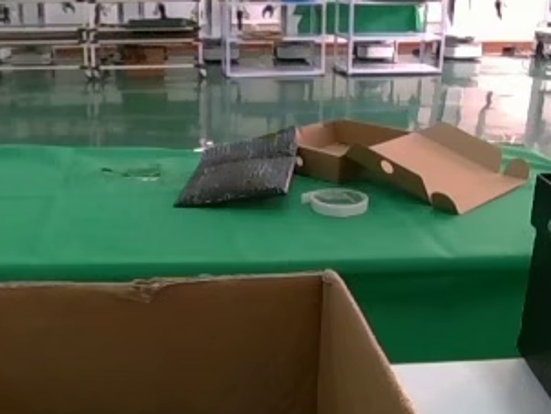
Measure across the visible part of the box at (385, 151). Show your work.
Actual size ~ 40.7 cm
Opposite edges: (302, 129), (519, 187)
Apparent size = sqrt((519 - 302)**2 + (187 - 129)**2) = 225 px
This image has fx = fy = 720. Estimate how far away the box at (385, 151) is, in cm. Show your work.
Depth = focal length * actual size / apparent size = 720 * 40.7 / 225 = 130.2 cm
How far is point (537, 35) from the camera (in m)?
7.50
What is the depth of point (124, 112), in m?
5.63
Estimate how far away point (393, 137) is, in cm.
133.0
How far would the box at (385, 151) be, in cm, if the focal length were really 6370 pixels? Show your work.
Depth = focal length * actual size / apparent size = 6370 * 40.7 / 225 = 1152.3 cm
